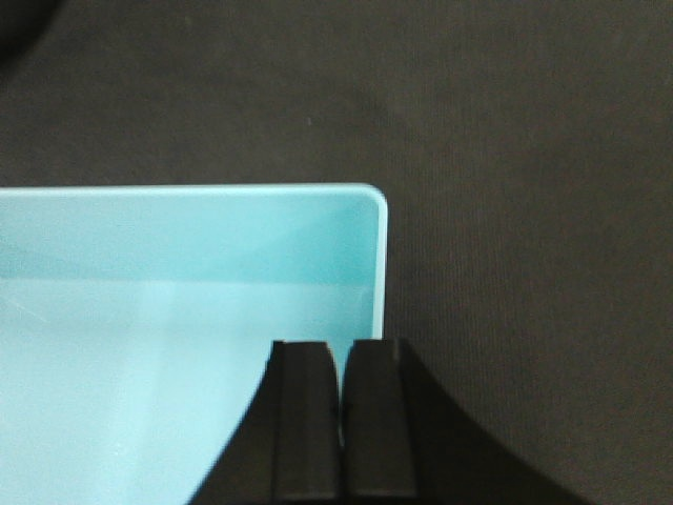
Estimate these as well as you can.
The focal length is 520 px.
Query: What's the z-distance of the bin at 157,316 from the camera? Answer in a sentence.
Result: Its depth is about 34.1 centimetres.
Query: Give me the range from the camera to point 170,165. Tell me briefly.
Result: Roughly 41.5 centimetres from the viewpoint.
Query: What's the depth to point 426,91? Answer in a sentence.
Result: It's about 40.8 centimetres away.
Query: Find the distance between point 567,96 and the camera. Answer in a sentence.
Result: The depth is 38.3 centimetres.
Query: Depth of point 125,427 from the viewer? Answer in a sentence.
Result: Its depth is about 32.1 centimetres.
Query: I'm trying to figure out if point 496,44 or point 558,475 is closer to the camera. Which? Tell me briefly.
Result: Point 558,475, I think.
Query: Guess how far point 448,437 is from the lens. Tell me briefly.
Result: Close to 8.0 centimetres.
